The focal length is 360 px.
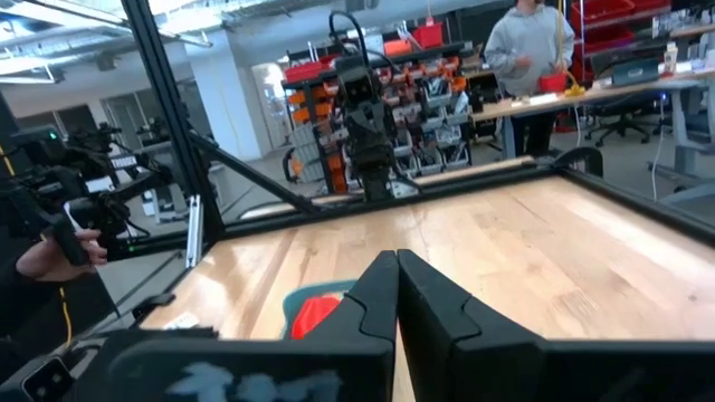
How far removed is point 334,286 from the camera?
381 millimetres

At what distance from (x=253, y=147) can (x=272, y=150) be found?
10.29 inches

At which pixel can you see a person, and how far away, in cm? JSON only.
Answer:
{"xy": [534, 56], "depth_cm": 232.5}

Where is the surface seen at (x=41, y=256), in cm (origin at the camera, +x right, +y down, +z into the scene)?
(-48.1, 8.2, 54.1)

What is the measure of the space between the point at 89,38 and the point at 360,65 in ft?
16.979

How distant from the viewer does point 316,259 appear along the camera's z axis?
1.927 ft

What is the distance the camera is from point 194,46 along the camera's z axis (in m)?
4.719

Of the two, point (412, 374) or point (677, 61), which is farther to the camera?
point (677, 61)

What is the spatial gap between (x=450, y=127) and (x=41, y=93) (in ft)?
16.424

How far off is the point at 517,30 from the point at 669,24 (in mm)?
1917

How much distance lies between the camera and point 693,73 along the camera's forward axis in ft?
6.479

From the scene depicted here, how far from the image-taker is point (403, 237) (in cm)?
59.8

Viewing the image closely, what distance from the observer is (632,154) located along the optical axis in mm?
2952

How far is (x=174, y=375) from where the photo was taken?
0.035m

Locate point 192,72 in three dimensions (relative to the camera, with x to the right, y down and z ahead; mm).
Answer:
(-2219, -1741, 4782)

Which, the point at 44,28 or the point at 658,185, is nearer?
the point at 658,185

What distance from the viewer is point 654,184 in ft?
7.592

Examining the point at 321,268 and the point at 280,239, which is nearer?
the point at 321,268
